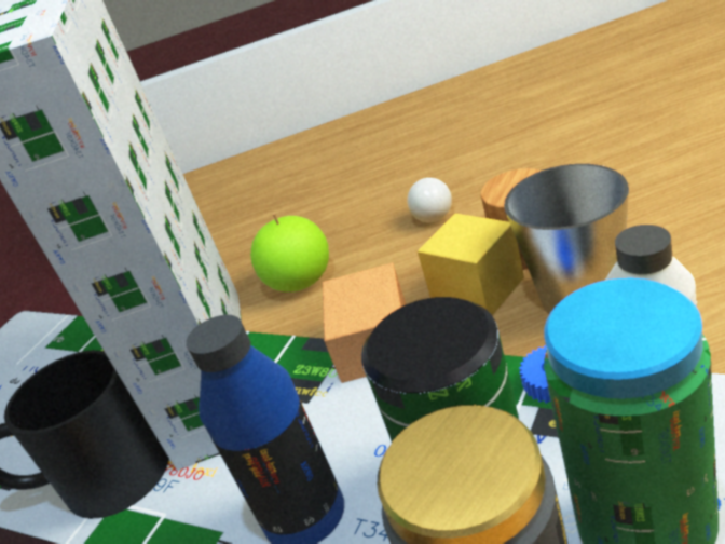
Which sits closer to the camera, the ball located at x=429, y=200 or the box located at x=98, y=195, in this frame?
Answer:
The box
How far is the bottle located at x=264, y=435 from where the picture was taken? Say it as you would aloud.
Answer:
Forty-two centimetres
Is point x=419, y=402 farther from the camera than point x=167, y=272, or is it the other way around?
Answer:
Point x=167, y=272
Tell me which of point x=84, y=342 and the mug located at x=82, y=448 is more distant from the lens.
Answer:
Point x=84, y=342
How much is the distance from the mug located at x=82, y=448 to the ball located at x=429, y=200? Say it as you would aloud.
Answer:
Thirty-five centimetres
